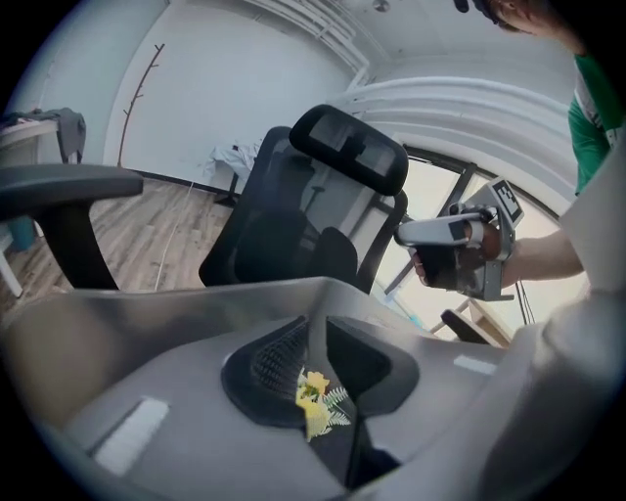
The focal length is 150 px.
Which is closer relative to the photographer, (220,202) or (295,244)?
(295,244)

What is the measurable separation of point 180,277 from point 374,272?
1025 mm

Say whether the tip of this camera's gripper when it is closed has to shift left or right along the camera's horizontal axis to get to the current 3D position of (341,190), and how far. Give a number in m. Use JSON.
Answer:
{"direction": "right", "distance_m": 0.075}

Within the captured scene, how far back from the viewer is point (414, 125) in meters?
1.203

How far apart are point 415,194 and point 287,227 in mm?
1808

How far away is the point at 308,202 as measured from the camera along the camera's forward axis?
402 mm

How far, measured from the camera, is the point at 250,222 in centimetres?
35.1

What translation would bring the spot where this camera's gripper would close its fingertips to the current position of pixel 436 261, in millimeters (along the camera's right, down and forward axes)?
(139, -35, 37)

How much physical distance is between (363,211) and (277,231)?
0.879 ft

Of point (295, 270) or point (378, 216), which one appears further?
point (378, 216)

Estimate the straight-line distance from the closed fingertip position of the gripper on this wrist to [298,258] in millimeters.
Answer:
287

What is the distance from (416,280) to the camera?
4.612 feet

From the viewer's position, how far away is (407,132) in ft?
4.169

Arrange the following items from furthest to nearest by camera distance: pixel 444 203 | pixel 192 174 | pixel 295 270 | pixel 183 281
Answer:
1. pixel 192 174
2. pixel 444 203
3. pixel 183 281
4. pixel 295 270

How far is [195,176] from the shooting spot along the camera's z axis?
5.327ft

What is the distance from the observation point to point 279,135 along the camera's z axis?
14.80 inches

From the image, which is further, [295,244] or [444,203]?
[444,203]

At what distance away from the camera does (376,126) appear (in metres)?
1.630

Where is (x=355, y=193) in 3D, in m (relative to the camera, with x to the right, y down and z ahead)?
(0.127, -0.165, 0.432)

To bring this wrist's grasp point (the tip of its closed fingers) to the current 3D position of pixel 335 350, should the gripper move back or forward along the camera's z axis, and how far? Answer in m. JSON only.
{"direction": "back", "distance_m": 0.026}

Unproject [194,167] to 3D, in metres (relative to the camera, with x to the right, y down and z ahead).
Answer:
(-1.651, -1.084, 1.549)

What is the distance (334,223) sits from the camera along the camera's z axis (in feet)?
1.396

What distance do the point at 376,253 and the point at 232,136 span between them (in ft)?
7.350

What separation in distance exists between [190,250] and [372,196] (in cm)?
118.9

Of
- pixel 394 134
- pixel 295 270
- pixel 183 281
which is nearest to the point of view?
pixel 295 270

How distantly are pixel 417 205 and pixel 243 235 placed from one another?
185.4 cm

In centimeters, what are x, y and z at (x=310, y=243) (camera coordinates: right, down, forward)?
(-1.1, -0.9, 40.4)
